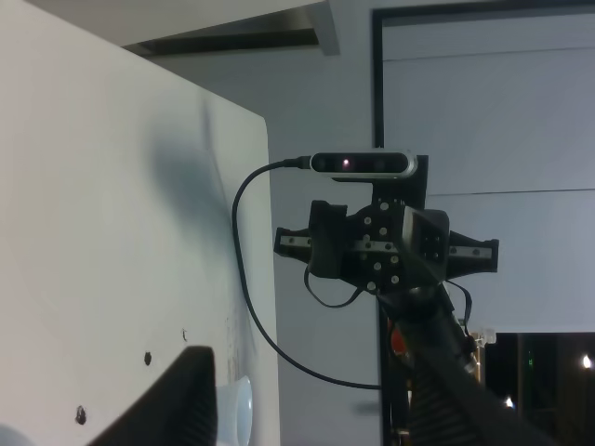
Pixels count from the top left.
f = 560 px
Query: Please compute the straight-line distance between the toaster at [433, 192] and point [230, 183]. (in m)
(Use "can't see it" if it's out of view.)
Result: can't see it
Query: Check whether the camera can see a pale cup.
Result: yes
